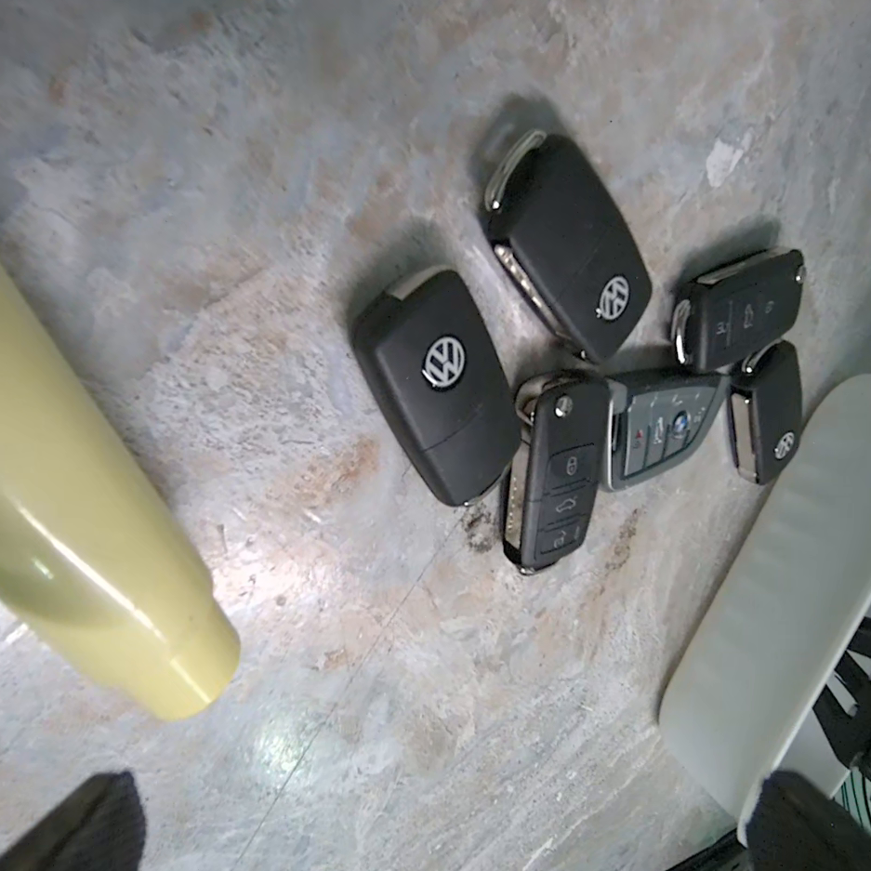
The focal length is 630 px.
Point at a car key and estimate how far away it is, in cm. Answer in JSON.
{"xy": [565, 402], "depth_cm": 18.9}
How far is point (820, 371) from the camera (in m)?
0.319
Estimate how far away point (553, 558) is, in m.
0.215
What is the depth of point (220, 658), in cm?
13.9
